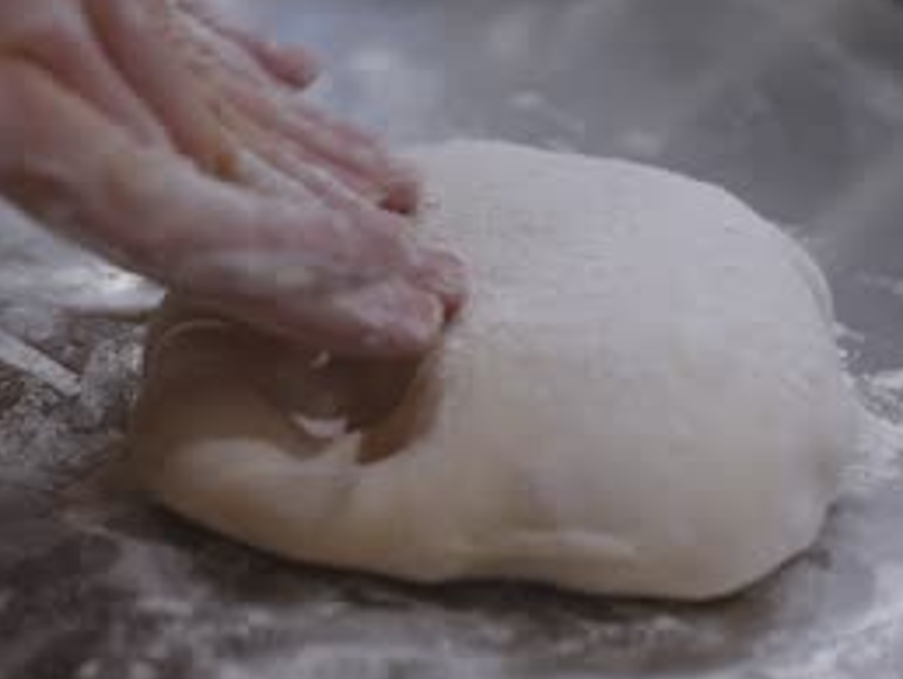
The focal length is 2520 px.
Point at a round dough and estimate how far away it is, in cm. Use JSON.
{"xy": [537, 397], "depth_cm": 62.7}
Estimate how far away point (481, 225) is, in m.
0.692
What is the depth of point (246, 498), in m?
0.632
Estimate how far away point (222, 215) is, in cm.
60.1
